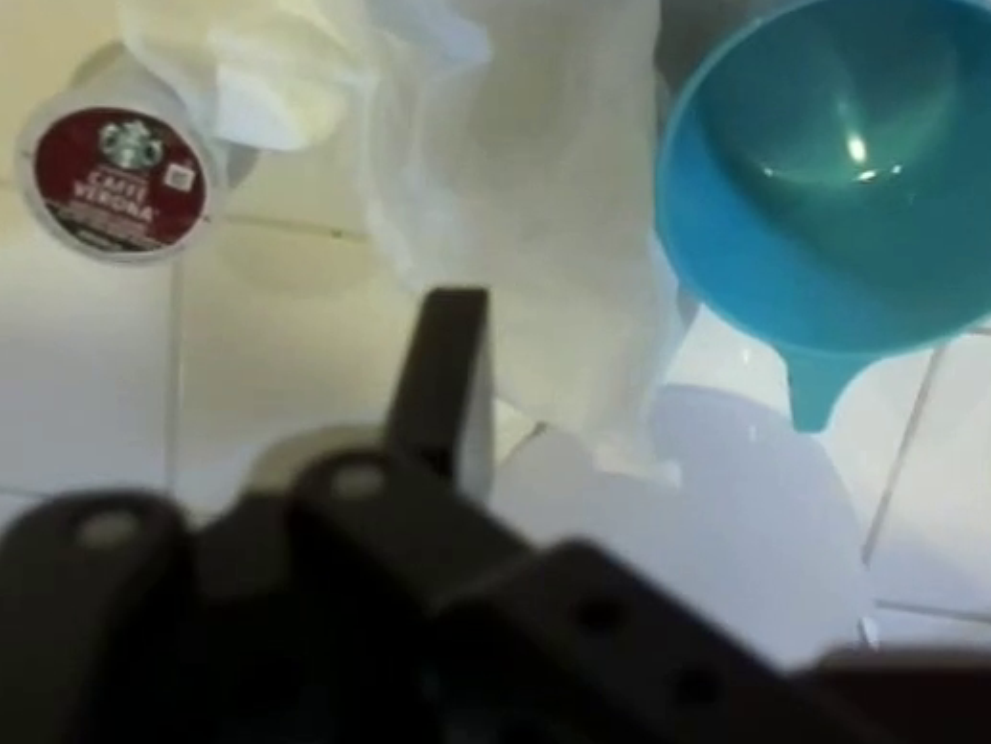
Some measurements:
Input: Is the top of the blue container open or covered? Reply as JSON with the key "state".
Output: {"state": "open"}
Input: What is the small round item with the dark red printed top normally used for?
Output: It is used to brew a single serving of coffee in a pod machine.
Input: Tell me how wide the coffee pod located at (x=121, y=181) is.
Output: 46 mm
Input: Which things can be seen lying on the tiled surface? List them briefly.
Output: Coffee pod, crumpled whitish translucent material, blue bowl-like container
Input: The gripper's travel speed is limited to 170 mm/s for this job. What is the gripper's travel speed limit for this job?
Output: 170 mm/s
